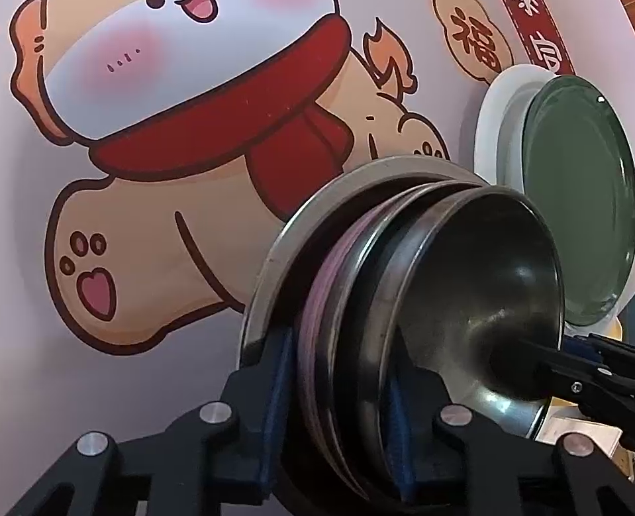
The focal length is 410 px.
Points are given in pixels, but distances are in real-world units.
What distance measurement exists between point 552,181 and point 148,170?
8.75 inches

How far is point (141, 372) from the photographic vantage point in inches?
5.62

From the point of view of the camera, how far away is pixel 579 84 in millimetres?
227

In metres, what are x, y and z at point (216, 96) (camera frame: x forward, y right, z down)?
(0.163, -0.044, -0.069)

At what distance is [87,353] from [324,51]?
0.579 feet

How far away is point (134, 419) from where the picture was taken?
0.140 metres

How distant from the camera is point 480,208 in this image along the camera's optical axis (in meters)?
0.134

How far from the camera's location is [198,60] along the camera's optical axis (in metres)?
0.160

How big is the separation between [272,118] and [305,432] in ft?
0.427

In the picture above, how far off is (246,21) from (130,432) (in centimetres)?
18.9

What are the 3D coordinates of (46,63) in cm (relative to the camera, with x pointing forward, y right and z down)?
(12.8, -11.5, -7.9)

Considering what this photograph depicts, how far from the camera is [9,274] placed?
12.1 cm

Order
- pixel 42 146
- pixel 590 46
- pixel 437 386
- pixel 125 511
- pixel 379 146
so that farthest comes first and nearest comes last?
pixel 590 46 → pixel 379 146 → pixel 42 146 → pixel 437 386 → pixel 125 511

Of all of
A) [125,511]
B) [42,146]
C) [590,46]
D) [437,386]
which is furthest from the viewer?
[590,46]

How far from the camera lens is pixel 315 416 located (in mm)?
107

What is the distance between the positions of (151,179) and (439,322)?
0.127m

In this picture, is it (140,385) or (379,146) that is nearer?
(140,385)

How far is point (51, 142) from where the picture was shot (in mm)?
131

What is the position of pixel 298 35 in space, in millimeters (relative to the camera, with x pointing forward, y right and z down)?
(183, -10, -111)

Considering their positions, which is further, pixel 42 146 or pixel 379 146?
pixel 379 146

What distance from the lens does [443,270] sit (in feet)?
0.492

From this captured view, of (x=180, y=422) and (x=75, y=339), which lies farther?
(x=75, y=339)

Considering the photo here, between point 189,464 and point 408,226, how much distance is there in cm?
8.3
